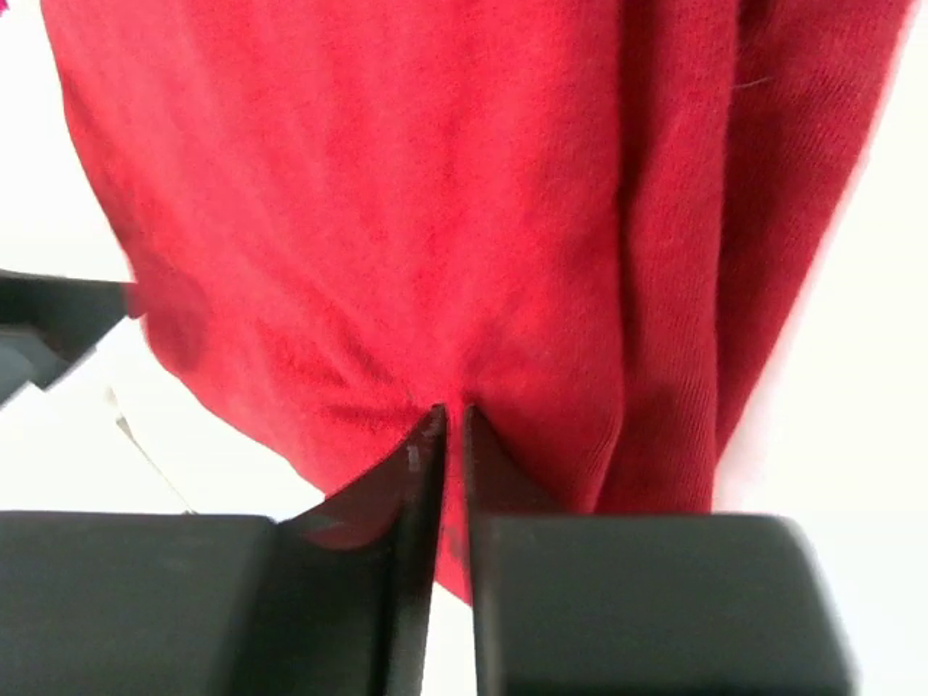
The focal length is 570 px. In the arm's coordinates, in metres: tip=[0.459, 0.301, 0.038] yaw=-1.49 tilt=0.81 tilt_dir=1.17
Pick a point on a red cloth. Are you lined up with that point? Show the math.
Red cloth: pixel (543, 210)
Going straight down, the gripper lands at: (454, 416)
Gap right in the picture ~ 0.027 m
Gap up in the picture ~ 0.061 m
Picture right, in the arm's axes = (cos(yaw), sin(yaw)) = (cos(-1.49), sin(-1.49)) = (0.081, -0.997)
Picture up, in the arm's axes = (-sin(yaw), cos(yaw)) = (0.997, 0.081)
Move = gap right * picture right + gap up * picture up = 0.027 * (0.081, -0.997) + 0.061 * (0.997, 0.081) = (0.063, -0.022) m
Goal = tip + move = (0.459, 0.301) + (0.063, -0.022) = (0.522, 0.279) m
Length of the move = sqrt(0.063**2 + (-0.022)**2) = 0.067 m
Lined up (within 0.02 m)? 0.067 >= 0.02, so no
